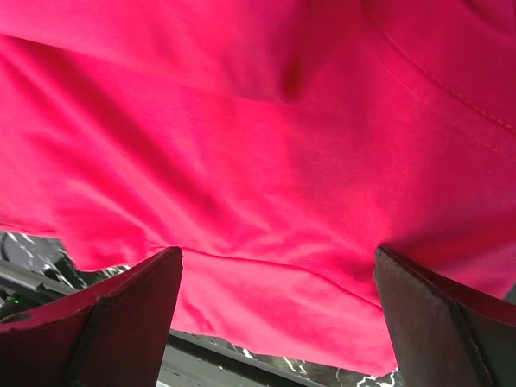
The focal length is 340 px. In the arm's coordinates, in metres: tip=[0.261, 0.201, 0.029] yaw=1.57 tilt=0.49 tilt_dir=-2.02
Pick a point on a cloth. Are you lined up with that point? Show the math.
Cloth: at (273, 138)
Going straight down, the gripper lands at: (287, 238)
Offset right in the image ≈ -0.006 m
Offset up in the image ≈ 0.048 m
Image right, in the arm's axes = (cos(yaw), sin(yaw)) = (cos(1.57), sin(1.57)) = (0.001, 1.000)
Image up, in the arm's axes = (-sin(yaw), cos(yaw)) = (-1.000, 0.001)
Move = offset right * image right + offset up * image up = -0.006 * (0.001, 1.000) + 0.048 * (-1.000, 0.001) = (-0.048, -0.006) m
New position = tip + move = (0.261, 0.201) + (-0.048, -0.006) = (0.213, 0.195) m
Distance to move = sqrt((-0.048)^2 + (-0.006)^2) = 0.048 m
Lined up (within 0.02 m)? 0.048 >= 0.02, so no
